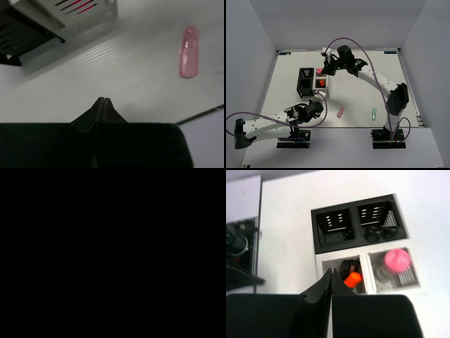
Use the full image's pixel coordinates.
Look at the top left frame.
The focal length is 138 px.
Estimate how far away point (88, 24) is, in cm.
25.3
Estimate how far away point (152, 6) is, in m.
0.240
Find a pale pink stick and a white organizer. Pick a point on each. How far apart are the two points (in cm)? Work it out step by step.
Pale pink stick: at (189, 52), depth: about 22.6 cm
White organizer: at (87, 14), depth: about 21.9 cm
Offset in the image plane: about 17.8 cm
Depth offset = 22.6 - 21.9 = 0.7 cm
Straight-line distance = sqrt(offset in the image plane^2 + depth offset^2) = sqrt(17.8^2 + 0.7^2) = 17.8 cm
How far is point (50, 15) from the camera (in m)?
0.186
